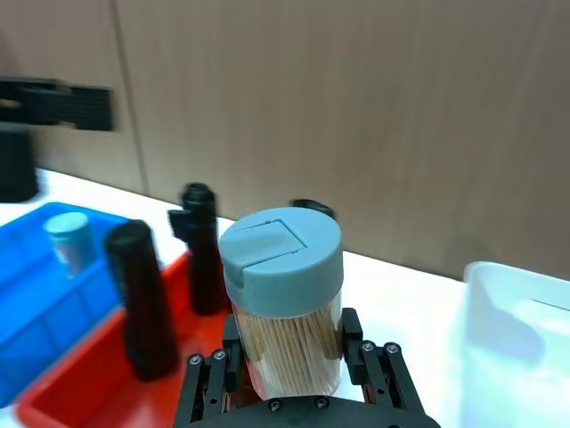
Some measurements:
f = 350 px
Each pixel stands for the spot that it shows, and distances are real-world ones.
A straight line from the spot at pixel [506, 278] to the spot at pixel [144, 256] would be 0.34 meters long.
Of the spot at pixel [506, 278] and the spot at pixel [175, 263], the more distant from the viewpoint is the spot at pixel [175, 263].
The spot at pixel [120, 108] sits 0.61 meters from the camera.
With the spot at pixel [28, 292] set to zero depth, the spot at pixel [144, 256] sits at -0.17 meters.
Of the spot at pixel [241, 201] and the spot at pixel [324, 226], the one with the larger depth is the spot at pixel [241, 201].
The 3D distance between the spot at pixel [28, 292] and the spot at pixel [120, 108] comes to 0.33 meters.
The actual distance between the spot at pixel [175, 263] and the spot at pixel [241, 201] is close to 0.22 meters.
